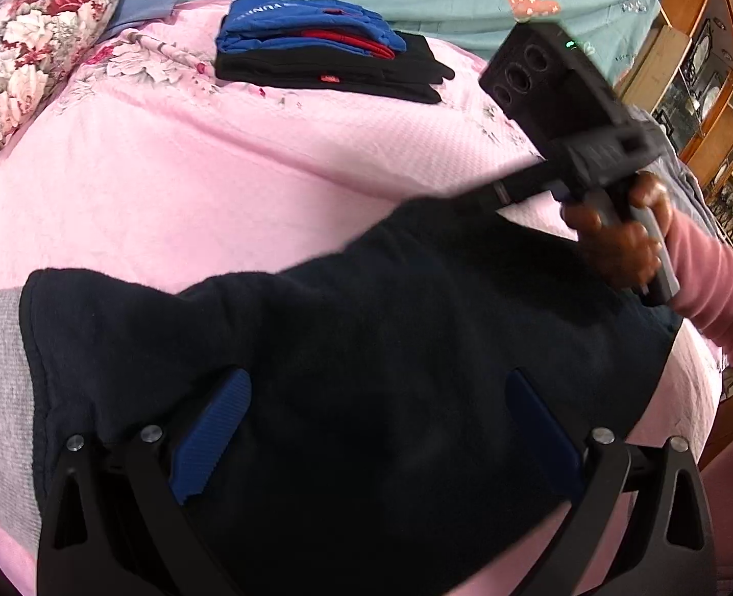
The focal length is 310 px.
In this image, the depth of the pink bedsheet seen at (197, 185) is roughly 16.6 centimeters.
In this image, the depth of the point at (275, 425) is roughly 10.8 centimeters.
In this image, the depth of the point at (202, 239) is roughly 14.9 centimeters.
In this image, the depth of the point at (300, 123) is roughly 22.9 centimeters.
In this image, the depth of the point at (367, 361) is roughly 12.5 centimeters.
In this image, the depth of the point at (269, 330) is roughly 11.6 centimeters.
